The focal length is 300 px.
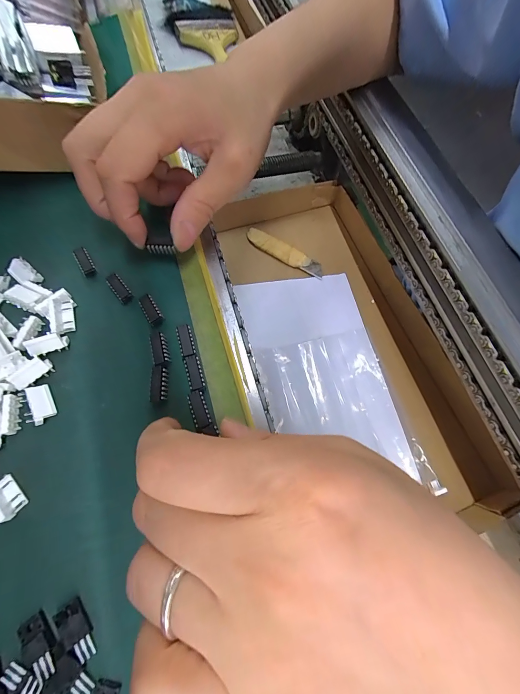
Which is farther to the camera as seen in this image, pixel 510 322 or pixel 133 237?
pixel 510 322

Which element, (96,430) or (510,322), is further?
(510,322)

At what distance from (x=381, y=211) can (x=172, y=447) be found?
28.5 centimetres

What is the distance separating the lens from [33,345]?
0.160m

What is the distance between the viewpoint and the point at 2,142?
0.178 m

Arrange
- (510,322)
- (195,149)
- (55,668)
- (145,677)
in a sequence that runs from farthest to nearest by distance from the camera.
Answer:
(510,322) > (195,149) > (55,668) > (145,677)

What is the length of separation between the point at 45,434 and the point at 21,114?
0.593ft

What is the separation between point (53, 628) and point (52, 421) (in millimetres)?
87

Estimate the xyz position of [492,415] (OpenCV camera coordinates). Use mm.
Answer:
(169, 50, 216)

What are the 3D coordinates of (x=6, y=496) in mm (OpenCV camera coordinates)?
(-119, 70, 139)

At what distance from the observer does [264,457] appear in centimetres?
8.2

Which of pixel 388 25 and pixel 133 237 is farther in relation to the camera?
pixel 388 25

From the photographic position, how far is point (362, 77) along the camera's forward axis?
0.259 m

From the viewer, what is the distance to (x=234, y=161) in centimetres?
15.8

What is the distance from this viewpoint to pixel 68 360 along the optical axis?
169 millimetres

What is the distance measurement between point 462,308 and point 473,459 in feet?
0.506

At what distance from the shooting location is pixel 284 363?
295 mm

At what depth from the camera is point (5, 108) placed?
16.3cm

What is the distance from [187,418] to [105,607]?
0.281 ft

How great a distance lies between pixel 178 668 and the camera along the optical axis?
0.241 ft

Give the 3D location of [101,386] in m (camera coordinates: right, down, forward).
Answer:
(-0.090, 0.022, 0.167)

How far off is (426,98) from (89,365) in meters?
0.366

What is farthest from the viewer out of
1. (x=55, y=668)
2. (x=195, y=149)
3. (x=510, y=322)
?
(x=510, y=322)
